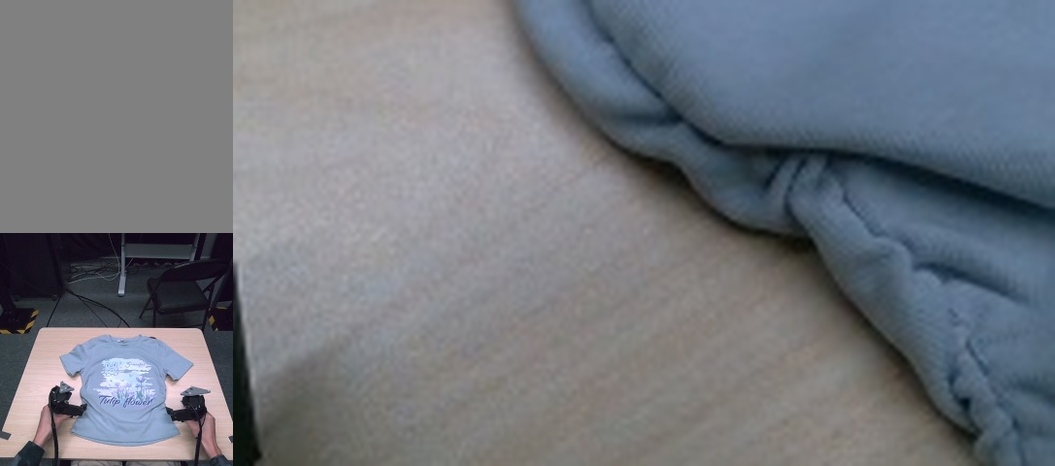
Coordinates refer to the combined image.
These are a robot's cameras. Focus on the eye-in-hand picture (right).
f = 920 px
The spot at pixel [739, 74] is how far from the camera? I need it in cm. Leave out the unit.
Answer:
9.7
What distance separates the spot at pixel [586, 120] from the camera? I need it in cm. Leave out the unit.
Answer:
11.6
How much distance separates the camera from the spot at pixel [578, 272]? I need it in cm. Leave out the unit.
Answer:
10.8
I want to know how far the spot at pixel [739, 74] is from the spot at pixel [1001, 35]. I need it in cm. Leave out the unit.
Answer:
3.3
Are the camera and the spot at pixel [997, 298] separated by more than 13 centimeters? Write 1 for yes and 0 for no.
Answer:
0
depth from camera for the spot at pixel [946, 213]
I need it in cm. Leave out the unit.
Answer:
9.8
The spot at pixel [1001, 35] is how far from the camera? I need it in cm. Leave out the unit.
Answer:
10.7
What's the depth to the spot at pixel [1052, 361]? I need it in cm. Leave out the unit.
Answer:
9.4
